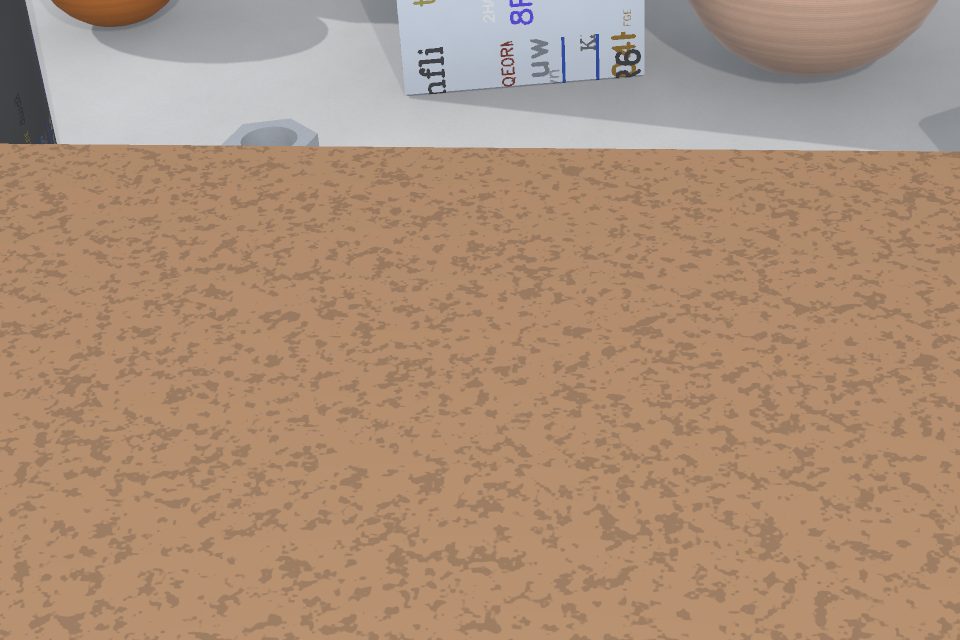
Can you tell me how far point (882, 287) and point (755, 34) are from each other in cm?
21.1

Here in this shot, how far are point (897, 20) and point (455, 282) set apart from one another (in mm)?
224

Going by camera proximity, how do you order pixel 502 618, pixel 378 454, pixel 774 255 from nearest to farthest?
pixel 502 618
pixel 378 454
pixel 774 255

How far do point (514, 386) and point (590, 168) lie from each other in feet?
0.157

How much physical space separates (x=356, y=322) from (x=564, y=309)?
0.023 meters

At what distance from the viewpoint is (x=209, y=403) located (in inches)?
6.76

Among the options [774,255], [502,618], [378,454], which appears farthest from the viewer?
[774,255]

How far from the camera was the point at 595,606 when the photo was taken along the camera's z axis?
14.3cm

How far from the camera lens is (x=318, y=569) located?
14.9cm

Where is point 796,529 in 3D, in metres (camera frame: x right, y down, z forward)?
(0.029, 0.019, 0.150)

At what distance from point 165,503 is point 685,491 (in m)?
0.050

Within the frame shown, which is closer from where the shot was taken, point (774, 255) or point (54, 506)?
point (54, 506)

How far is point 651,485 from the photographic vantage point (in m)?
0.157

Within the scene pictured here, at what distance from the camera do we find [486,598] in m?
0.145

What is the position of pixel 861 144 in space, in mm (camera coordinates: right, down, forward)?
(88, -40, 378)

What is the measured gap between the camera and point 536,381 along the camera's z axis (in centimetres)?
17.2

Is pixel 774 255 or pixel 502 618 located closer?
pixel 502 618

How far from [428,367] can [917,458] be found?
5.1 centimetres

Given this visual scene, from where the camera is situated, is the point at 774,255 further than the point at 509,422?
Yes

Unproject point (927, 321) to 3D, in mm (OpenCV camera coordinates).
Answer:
(48, 0, 177)

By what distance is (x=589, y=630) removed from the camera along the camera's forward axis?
14.1 centimetres

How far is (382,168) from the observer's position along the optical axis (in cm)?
21.3

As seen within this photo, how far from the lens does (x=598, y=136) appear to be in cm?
38.9
